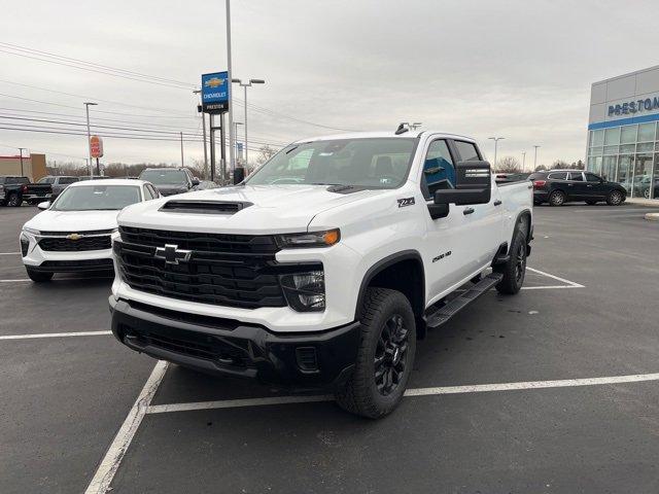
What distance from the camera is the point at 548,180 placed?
997 inches

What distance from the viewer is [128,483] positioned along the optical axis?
2.78 meters

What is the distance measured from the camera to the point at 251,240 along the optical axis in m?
2.81

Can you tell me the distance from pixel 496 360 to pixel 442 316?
76cm

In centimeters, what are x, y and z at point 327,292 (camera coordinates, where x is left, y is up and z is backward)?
(1, -26, -281)

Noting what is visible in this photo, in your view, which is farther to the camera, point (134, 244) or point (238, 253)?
point (134, 244)

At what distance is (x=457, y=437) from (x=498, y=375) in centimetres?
115

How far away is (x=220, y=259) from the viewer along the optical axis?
2.94 meters

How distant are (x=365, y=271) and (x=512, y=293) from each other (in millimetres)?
4498

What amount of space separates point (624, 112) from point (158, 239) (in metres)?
33.2

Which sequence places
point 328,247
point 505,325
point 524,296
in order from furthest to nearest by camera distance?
point 524,296 > point 505,325 > point 328,247

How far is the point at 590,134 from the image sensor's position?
33188 mm

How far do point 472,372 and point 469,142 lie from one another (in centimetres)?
265

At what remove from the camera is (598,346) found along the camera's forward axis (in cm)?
488

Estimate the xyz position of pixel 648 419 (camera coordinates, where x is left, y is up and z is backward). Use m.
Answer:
(-2.17, -1.18, -3.45)

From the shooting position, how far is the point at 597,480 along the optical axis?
2777mm

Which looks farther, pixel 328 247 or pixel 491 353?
pixel 491 353

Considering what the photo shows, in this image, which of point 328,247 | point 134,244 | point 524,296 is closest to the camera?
point 328,247

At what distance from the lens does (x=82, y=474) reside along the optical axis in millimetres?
2855

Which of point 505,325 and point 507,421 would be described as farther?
point 505,325

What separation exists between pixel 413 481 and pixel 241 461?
1002 mm

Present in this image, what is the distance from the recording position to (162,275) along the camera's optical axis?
324cm

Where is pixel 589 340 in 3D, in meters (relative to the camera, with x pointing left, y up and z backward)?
(-2.61, -0.94, -5.07)
